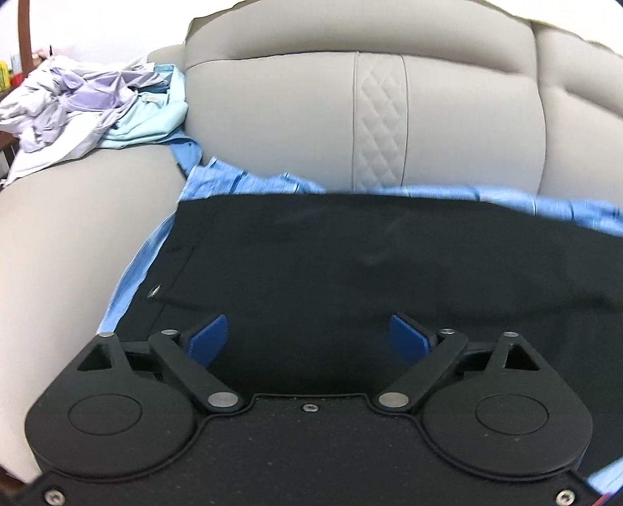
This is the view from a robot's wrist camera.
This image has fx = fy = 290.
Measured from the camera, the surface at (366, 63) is 39 centimetres away.
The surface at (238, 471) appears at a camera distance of 4 centimetres.
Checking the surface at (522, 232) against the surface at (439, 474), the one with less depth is the surface at (439, 474).
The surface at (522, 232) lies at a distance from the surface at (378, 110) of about 27 centimetres.
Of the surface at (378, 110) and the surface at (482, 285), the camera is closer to the surface at (482, 285).
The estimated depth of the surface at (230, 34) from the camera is 41 centimetres.
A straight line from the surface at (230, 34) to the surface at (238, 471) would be 57 centimetres long.
